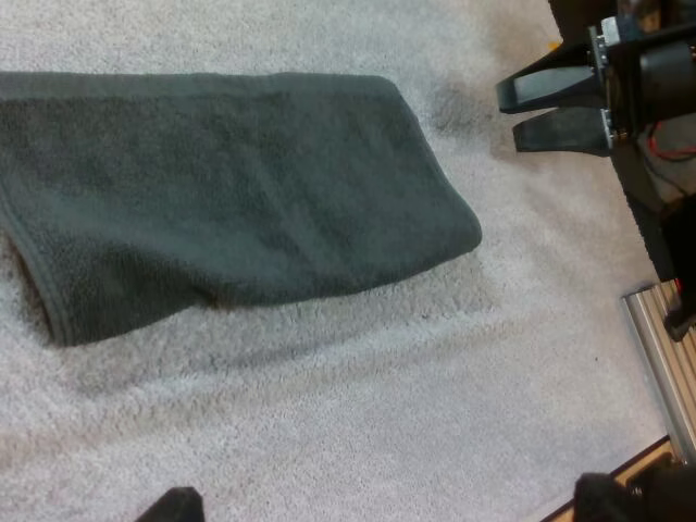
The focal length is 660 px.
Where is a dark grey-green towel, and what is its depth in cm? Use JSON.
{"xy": [160, 195], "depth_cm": 33.2}
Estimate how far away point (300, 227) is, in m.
0.376
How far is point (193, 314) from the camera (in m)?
0.325
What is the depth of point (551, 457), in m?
0.453
